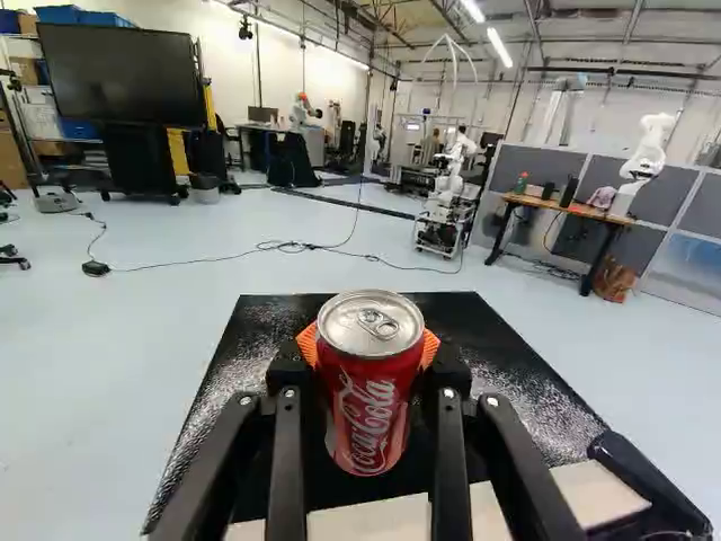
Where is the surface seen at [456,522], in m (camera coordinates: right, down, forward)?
(0.025, 0.071, 0.079)

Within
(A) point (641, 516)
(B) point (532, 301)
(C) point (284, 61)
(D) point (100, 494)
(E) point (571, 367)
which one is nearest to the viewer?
(A) point (641, 516)

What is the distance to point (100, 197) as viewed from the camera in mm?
3532

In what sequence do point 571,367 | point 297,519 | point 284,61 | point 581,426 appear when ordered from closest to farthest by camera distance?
1. point 297,519
2. point 581,426
3. point 571,367
4. point 284,61

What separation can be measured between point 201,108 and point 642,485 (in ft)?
13.200

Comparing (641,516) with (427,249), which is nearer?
(641,516)

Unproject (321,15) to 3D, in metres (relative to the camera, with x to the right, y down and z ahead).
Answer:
(-1.141, -6.151, 6.041)

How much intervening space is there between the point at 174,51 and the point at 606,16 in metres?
7.982

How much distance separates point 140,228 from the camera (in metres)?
2.733

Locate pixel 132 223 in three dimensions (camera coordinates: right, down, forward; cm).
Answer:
(-253.2, -63.1, 281.6)

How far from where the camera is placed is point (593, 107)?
5893 mm

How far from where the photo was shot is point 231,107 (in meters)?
5.754

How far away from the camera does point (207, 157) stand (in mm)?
3877

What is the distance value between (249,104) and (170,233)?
191.77 inches

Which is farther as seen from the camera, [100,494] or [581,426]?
[100,494]

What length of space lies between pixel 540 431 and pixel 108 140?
4655mm

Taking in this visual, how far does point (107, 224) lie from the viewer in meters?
2.739

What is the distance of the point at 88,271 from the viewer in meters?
1.894

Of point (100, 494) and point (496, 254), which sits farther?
point (496, 254)

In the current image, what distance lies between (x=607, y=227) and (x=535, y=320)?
1351 mm

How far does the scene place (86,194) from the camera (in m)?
3.578

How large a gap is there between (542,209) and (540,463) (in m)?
3.516

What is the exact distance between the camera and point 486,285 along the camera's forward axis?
2.473 m
